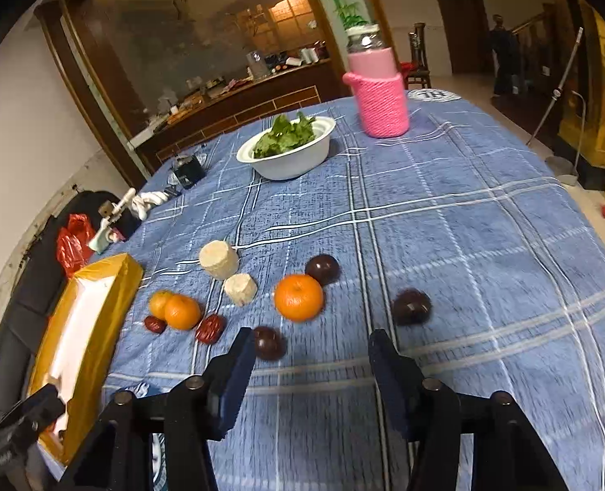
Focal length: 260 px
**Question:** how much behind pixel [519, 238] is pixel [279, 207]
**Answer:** 5.6 inches

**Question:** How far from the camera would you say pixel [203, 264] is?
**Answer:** 9.5 inches

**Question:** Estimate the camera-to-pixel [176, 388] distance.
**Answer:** 2.6 inches

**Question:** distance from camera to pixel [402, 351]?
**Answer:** 5.9 inches

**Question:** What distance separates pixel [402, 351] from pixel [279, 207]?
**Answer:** 8.6 inches

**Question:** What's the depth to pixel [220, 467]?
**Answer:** 4.9 inches

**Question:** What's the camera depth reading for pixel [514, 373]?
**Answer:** 4.2 inches

